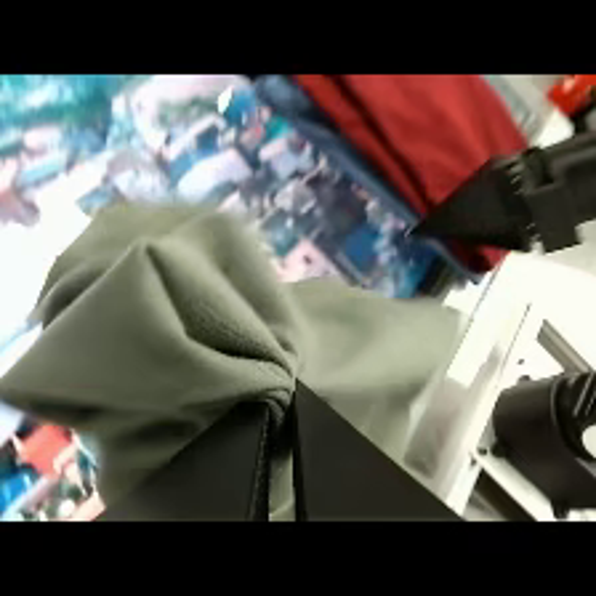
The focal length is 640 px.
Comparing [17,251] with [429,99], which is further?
[429,99]

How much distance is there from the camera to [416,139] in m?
0.651

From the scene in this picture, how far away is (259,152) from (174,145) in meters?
0.088

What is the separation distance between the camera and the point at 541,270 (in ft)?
2.592

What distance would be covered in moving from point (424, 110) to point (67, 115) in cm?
34.9

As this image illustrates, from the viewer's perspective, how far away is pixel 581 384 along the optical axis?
0.580 meters

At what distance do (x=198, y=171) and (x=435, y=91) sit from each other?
10.59 inches

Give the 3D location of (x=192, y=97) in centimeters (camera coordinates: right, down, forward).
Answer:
(-7.9, -19.7, 59.4)

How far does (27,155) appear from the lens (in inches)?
19.60

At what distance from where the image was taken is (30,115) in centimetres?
50.7

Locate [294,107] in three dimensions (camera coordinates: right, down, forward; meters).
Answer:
(0.016, -0.199, 0.633)

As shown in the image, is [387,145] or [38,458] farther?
[387,145]

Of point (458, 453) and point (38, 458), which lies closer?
point (38, 458)

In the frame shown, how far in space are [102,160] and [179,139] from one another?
0.078 m

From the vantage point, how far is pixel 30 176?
49.2 cm

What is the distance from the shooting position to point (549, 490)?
63.2 cm

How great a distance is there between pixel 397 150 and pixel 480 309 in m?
0.206

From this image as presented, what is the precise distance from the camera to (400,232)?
68.1cm

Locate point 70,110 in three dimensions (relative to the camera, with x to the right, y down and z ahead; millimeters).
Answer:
(-171, -163, 526)

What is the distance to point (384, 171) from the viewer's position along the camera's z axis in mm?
655

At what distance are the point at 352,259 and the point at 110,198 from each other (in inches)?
9.60
